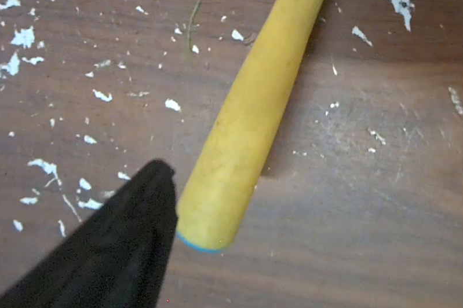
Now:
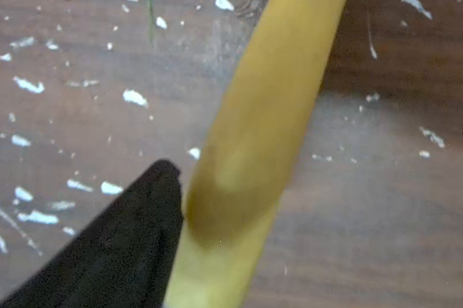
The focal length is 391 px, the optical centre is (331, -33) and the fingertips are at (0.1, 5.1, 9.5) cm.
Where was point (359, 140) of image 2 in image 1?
[325, 139]
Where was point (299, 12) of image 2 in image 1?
[278, 37]
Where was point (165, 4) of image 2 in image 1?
[199, 36]
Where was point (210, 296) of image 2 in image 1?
[209, 226]
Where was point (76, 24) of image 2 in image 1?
[140, 50]
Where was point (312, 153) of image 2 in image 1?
[292, 149]
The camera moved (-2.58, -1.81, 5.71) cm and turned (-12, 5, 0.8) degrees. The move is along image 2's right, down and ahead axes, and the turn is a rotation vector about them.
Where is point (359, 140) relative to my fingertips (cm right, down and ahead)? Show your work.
In image 1: (325, 139)
Lens distortion: small
Without the rotation = (325, 139) rotated by (12, -5, -0.8) degrees = (294, 49)
Parallax in y = 49 - 140 = -91 px
Pixels from centre = 49 - (-33) = 82 px
Depth = (focal length · move down - pixels from centre · move ahead) / parallax = (391 · (-1.81) - 82 · 5.71) / (-91) = (-707.71 - 468.22) / (-91) = -1175.93 / (-91) = 12.9 cm
Right of the camera ≈ 0.9 cm
Down from the camera ≈ 5.4 cm
From the fingertips = (right, down, depth) - fingertips = (0.9, 5.4, 12.9) - (0.1, 5.1, 9.5) = (0.8, 0.3, 3.4) cm
Between the fingers? no
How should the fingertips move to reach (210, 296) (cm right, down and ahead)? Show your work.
In image 1: (209, 226)
Lens distortion: small
Without the rotation = (209, 226) rotated by (12, -5, -0.8) degrees = (189, 128)
Parallax in y = 128 - 296 = -168 px
Pixels from centre = 128 - (-33) = 161 px
Depth = (focal length · move down - pixels from centre · move ahead) / parallax = (391 · (-1.81) - 161 · 5.71) / (-168) = (-707.71 - 919.31) / (-168) = -1627.02 / (-168) = 9.7 cm
Right of the camera ≈ -3.0 cm
Down from the camera ≈ 7.7 cm
From the fingertips = (right, down, depth) - fingertips = (-3.0, 7.7, 9.7) - (0.1, 5.1, 9.5) = (-3.1, 2.6, 0.2) cm
Between the fingers? no
